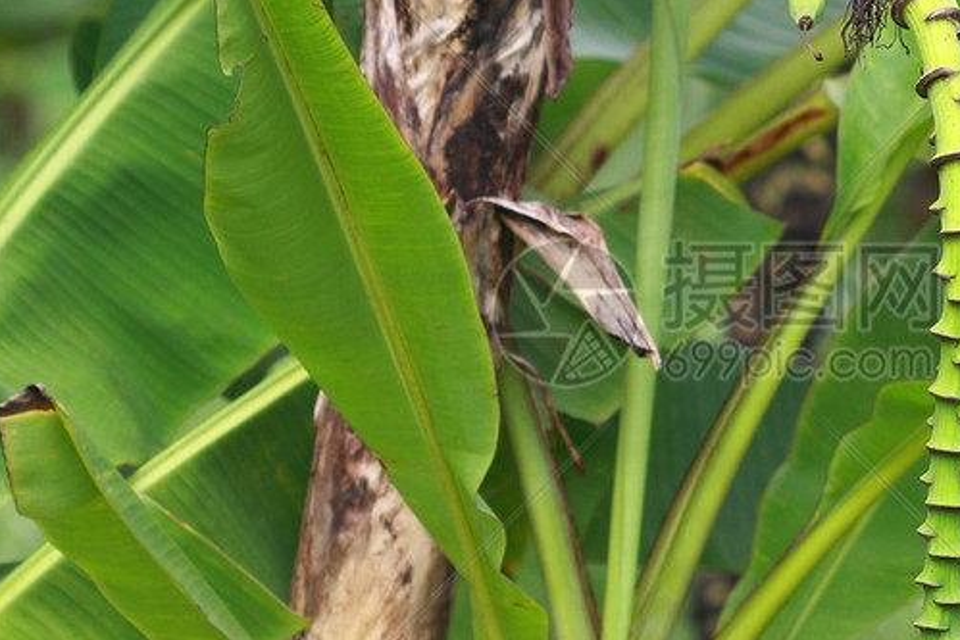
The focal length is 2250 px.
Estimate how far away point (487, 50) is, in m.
1.80
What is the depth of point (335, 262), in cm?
163.9
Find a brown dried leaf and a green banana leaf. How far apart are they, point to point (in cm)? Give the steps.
Brown dried leaf: pixel (578, 266), depth: about 169.6 cm
Green banana leaf: pixel (358, 258), depth: about 165.1 cm
Gap across the image: about 15.9 cm
Depth gap = 169.6 - 165.1 = 4.5 cm
Total distance = sqrt(gap across the image^2 + depth gap^2) = sqrt(15.9^2 + 4.5^2) = 16.5 cm
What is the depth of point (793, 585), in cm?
182.8
